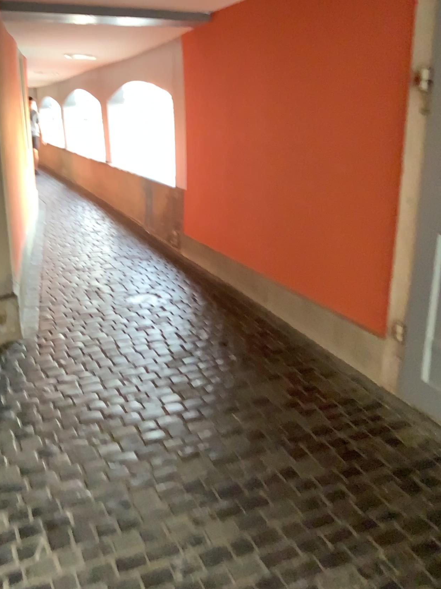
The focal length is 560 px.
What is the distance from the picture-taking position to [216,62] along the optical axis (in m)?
4.31

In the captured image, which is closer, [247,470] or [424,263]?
[247,470]

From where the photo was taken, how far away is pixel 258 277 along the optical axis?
13.6ft

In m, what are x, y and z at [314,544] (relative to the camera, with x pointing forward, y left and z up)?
(1.93, -0.32, -0.85)

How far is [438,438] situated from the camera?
2.53 m

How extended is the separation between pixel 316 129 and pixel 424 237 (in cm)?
106

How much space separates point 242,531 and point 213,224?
10.3 feet

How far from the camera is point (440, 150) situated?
2.37 m

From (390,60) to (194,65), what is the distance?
7.70 ft

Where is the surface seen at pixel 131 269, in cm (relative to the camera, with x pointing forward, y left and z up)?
(499, 79, 22)

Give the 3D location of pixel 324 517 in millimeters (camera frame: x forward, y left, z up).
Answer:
(2056, -377, -811)

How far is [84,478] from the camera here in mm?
2244

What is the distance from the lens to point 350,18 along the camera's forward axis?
2846 millimetres

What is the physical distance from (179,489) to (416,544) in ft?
2.88

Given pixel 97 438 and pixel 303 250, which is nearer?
pixel 97 438

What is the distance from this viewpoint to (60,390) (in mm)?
2911

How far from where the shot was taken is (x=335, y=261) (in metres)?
3.26

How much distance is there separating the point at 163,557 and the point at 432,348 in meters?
1.51

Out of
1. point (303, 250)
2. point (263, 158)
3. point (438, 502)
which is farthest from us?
point (263, 158)

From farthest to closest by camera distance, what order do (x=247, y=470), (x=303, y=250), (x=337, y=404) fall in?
(x=303, y=250) > (x=337, y=404) > (x=247, y=470)

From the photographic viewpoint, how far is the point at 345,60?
2.92 metres

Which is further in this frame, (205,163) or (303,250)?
(205,163)

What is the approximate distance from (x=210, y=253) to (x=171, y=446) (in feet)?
8.66
